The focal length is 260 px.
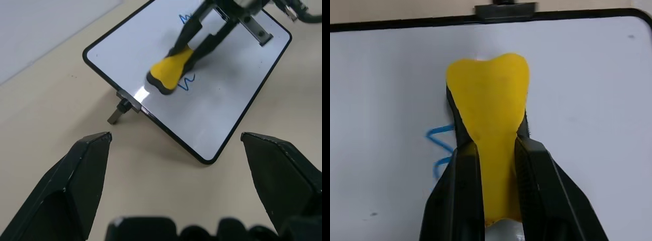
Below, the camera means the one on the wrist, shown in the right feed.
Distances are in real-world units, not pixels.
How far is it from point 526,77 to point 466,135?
0.124 ft

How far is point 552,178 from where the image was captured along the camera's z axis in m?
0.072

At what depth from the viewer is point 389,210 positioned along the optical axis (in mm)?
107

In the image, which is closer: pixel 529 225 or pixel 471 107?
pixel 529 225

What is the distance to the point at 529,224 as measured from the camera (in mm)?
74

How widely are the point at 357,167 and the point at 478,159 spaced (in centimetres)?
6.4

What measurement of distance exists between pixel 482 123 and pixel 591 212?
0.169 feet

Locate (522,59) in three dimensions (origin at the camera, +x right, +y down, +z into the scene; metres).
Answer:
(0.014, -0.027, 0.114)

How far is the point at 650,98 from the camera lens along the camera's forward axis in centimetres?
12.9

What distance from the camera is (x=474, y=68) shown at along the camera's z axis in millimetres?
110

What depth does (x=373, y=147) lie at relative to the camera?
4.42 inches

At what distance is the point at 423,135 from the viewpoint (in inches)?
4.57

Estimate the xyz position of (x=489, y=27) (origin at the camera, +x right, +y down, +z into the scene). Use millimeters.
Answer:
(-1, -47, 132)

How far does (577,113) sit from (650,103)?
1.43 inches

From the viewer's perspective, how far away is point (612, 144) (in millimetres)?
122

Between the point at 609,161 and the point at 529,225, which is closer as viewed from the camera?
the point at 529,225

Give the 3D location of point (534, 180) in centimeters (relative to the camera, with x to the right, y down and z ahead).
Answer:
(1.2, 1.6, 7.2)

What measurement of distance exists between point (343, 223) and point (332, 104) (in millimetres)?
54

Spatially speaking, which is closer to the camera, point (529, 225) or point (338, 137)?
point (529, 225)

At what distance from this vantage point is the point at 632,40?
0.137 metres
